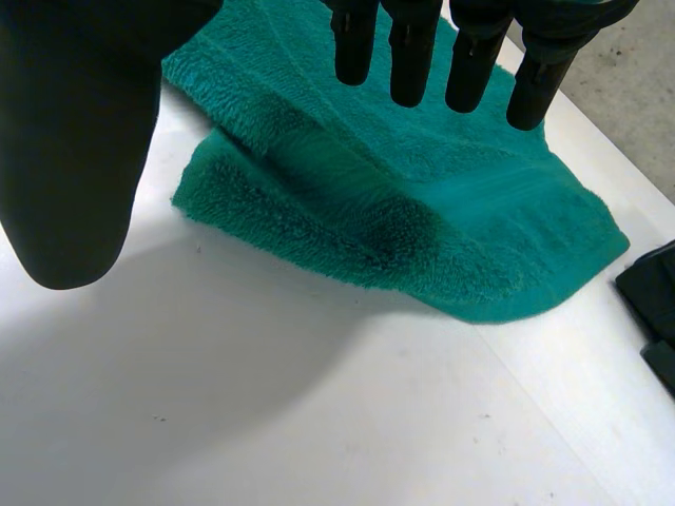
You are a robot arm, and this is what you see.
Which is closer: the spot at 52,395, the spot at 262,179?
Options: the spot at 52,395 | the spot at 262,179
the spot at 52,395
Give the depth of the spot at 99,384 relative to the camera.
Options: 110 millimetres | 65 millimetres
110 millimetres
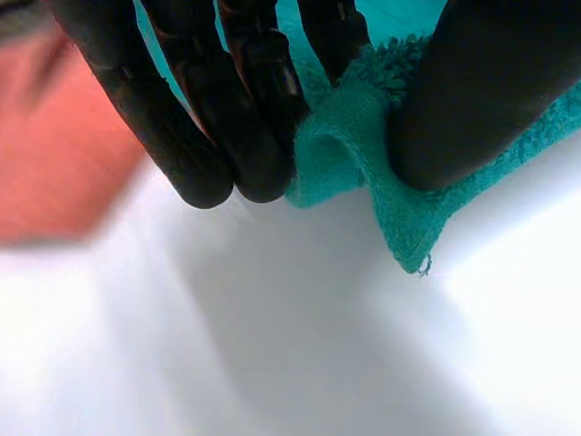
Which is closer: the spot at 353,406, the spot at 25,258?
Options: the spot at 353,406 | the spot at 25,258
the spot at 353,406
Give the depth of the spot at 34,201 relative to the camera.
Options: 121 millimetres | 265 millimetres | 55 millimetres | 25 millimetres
265 millimetres
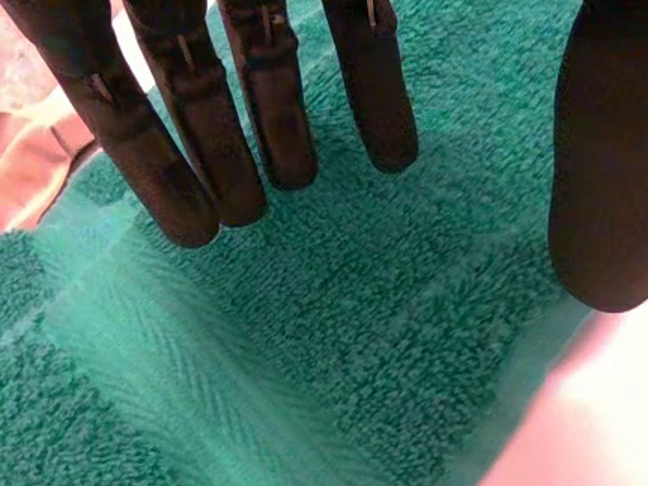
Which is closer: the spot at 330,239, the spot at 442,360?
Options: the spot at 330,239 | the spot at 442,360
the spot at 442,360
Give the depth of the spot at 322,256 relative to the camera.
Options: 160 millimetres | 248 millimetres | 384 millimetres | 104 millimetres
160 millimetres
